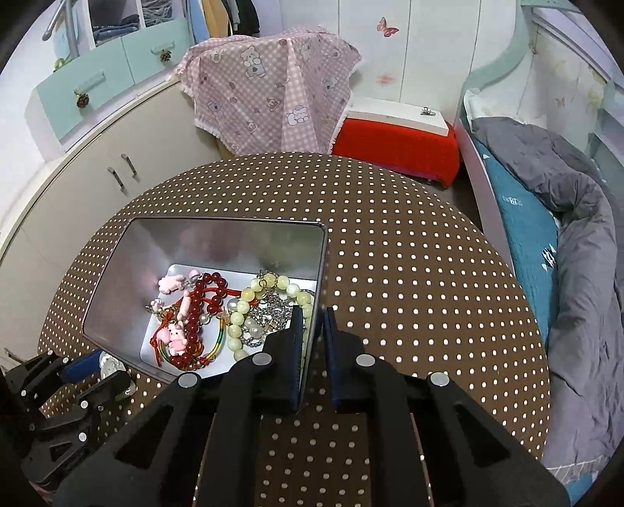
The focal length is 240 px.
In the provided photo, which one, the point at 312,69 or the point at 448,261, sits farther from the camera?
the point at 312,69

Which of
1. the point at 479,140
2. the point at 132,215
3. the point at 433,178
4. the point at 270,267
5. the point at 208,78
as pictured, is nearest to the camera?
the point at 270,267

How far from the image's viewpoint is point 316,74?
0.76 m

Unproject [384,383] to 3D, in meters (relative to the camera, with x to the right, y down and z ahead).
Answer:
(0.022, 0.038, 0.063)

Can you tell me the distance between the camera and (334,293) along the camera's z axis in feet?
0.58

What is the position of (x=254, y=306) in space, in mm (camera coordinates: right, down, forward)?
(-38, 35, 158)

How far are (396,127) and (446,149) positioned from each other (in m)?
0.29

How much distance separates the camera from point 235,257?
162 mm

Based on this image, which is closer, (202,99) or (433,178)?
(202,99)

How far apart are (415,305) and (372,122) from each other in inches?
47.12

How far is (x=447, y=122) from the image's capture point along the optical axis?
1.16m

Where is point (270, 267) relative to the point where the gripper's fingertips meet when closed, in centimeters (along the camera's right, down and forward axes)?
(-2.9, -2.8, 3.5)

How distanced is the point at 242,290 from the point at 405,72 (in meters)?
1.52

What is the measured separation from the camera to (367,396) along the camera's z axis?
0.205 feet

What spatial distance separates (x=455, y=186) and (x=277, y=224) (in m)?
1.52

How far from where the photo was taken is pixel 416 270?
0.18m

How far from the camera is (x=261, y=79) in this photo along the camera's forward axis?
0.69m

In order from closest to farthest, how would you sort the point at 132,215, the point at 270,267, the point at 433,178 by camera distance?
1. the point at 270,267
2. the point at 132,215
3. the point at 433,178

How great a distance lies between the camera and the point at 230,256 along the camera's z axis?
0.534 ft

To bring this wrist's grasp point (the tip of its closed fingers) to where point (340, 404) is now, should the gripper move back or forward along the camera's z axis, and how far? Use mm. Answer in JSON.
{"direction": "back", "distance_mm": 67}

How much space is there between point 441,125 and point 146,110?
133.7 centimetres

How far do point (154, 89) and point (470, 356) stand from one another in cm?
106.4

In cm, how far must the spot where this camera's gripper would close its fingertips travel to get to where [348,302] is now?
4.8

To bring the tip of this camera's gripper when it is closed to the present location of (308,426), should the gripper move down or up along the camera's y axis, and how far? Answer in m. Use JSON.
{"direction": "down", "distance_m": 0.069}

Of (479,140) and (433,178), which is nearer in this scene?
(479,140)

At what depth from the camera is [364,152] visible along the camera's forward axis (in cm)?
122.9

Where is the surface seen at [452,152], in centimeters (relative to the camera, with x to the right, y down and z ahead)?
(74.8, -53.9, 103.4)
